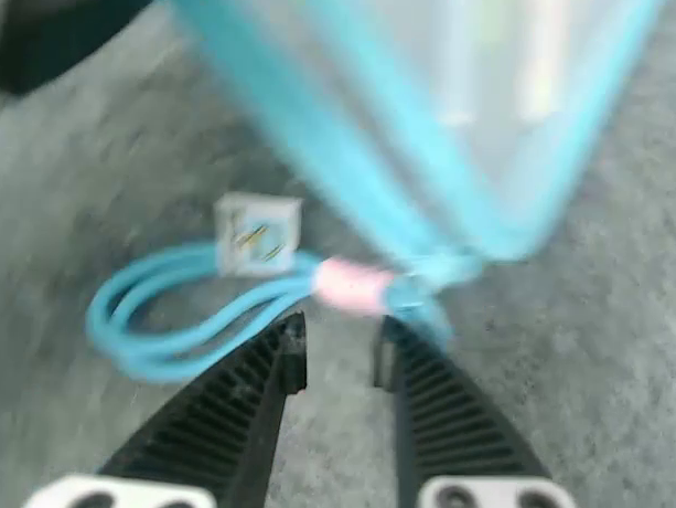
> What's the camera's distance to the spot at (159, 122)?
about 21.6 cm
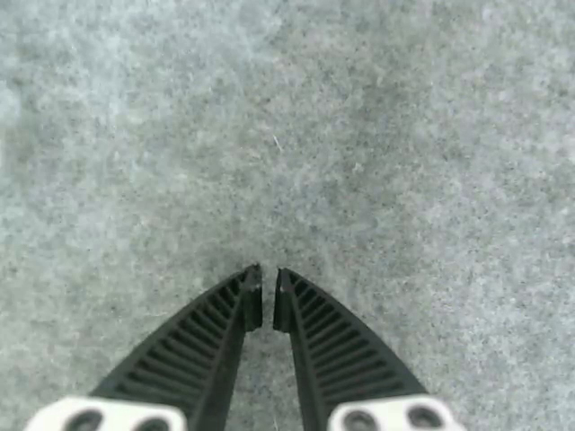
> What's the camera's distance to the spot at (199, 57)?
about 16.0 cm
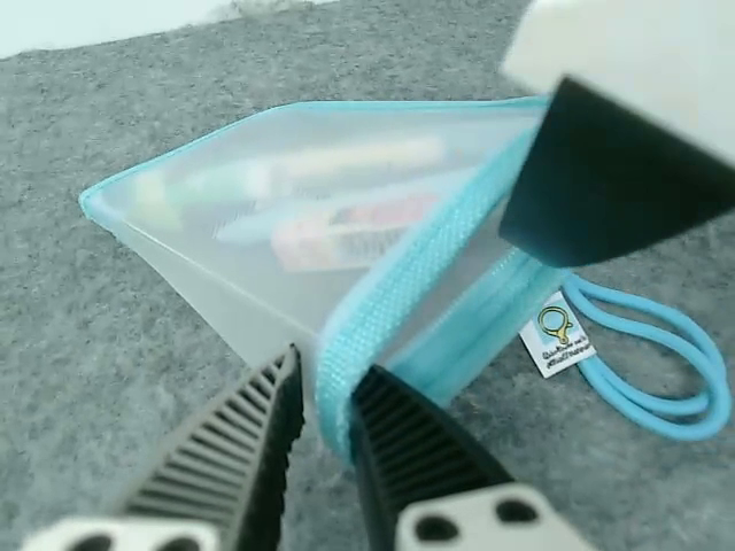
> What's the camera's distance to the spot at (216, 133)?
about 27.8 cm
